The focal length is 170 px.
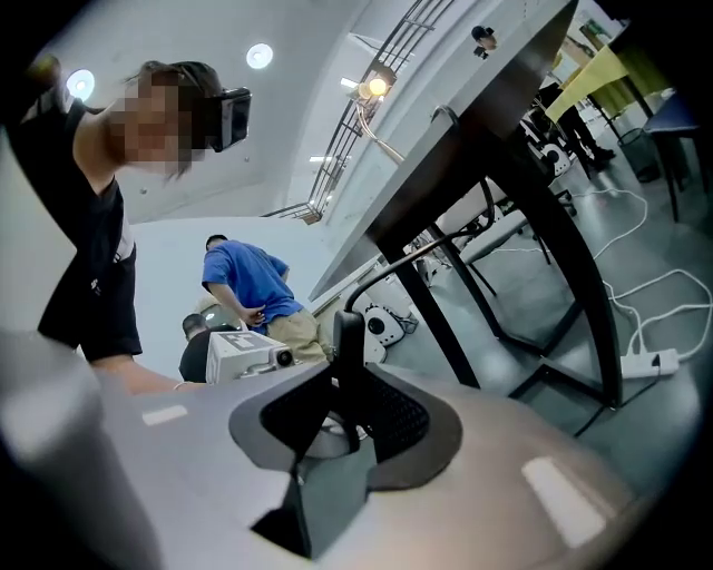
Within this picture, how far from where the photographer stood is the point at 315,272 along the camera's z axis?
2.218 meters

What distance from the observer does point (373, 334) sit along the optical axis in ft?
5.356

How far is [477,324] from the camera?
2.999 feet

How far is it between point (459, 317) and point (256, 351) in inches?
53.95

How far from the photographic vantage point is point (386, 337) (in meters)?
1.593

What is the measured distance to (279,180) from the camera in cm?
526.6

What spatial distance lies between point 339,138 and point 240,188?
154.09 inches

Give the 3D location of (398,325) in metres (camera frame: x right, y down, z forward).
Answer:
(0.455, 0.423, 1.578)

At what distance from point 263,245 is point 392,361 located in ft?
6.573

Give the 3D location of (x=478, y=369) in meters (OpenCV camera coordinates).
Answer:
(0.606, 0.415, 0.642)

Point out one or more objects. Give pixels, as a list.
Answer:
- lamp [377, 84]
- white power strip [652, 363]
- black cord switch [349, 347]

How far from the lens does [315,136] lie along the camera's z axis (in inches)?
179.78

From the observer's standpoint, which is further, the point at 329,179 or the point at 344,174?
the point at 329,179

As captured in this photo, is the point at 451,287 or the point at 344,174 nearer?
the point at 451,287

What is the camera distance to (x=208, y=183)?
12.476 ft

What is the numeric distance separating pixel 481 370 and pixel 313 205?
561.8 cm

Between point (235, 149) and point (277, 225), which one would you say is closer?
point (277, 225)

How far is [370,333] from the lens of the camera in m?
1.568
